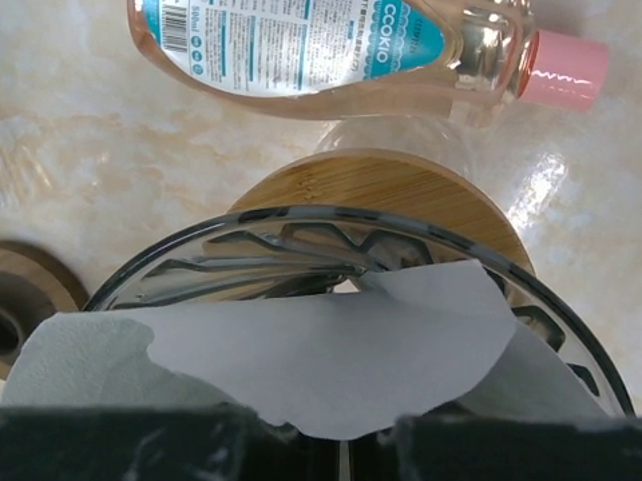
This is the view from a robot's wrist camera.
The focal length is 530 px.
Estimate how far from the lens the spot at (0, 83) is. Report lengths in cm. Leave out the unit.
30

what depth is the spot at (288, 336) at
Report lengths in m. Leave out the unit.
0.07

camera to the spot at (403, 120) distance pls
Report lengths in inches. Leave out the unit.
11

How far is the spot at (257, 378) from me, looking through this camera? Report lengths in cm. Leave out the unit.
7

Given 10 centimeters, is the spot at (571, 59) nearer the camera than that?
No.

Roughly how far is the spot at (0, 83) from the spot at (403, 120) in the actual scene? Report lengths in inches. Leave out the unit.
9

